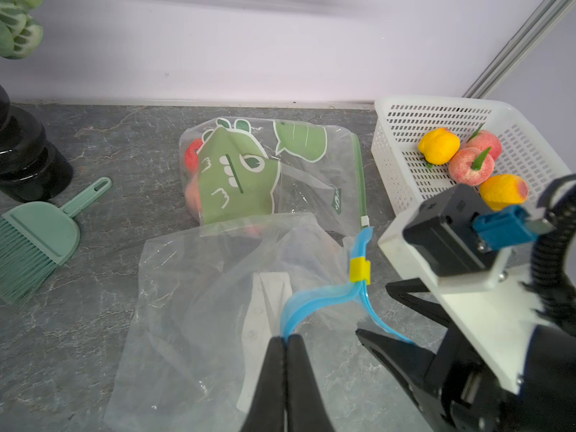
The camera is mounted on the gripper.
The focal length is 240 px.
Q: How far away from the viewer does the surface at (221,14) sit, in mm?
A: The camera is 441 mm from the surface at (221,14).
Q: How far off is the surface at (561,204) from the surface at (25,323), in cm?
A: Straight line: 50 cm.
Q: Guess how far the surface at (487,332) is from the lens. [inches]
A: About 5 in.
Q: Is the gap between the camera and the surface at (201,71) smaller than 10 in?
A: No
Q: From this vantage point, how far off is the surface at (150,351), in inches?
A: It's roughly 12 in from the lens.
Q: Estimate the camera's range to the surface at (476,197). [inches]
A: Roughly 4 in from the viewpoint.
